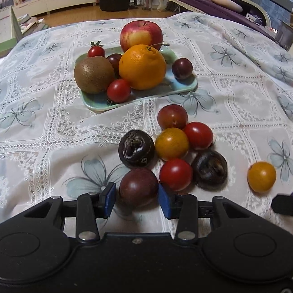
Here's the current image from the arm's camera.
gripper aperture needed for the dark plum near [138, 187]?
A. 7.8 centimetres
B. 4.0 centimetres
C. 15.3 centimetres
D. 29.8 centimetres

B.

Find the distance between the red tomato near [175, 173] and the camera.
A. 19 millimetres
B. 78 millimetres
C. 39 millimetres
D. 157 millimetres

D.

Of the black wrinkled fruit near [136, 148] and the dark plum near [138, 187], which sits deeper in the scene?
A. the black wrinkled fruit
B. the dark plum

A.

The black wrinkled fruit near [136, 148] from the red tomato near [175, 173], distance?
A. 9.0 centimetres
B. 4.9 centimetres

B.

